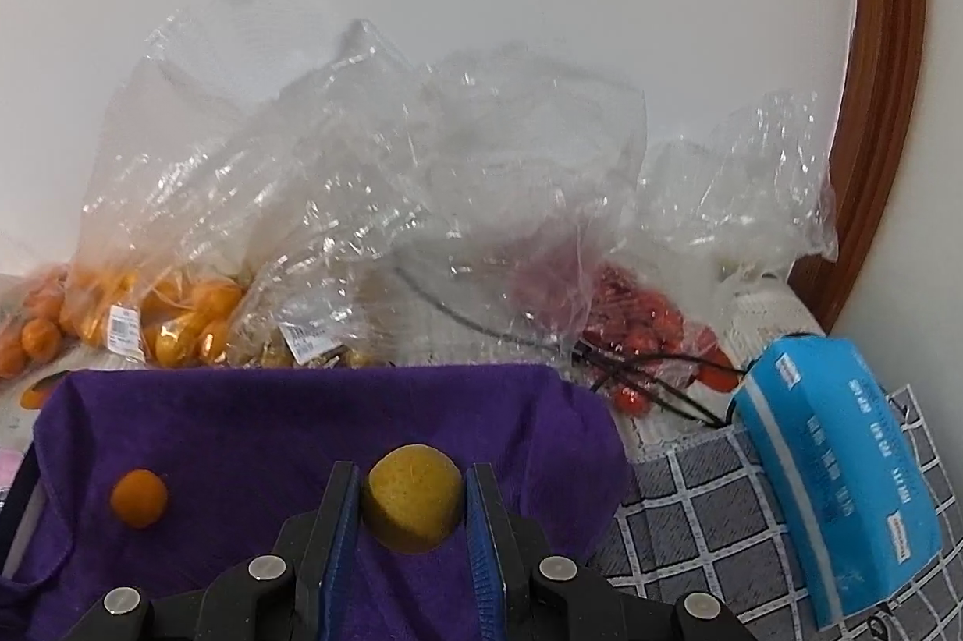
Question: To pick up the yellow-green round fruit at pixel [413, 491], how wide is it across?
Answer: 0.026 metres

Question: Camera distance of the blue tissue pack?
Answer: 0.173 metres

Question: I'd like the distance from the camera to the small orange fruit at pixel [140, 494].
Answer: 0.221 metres

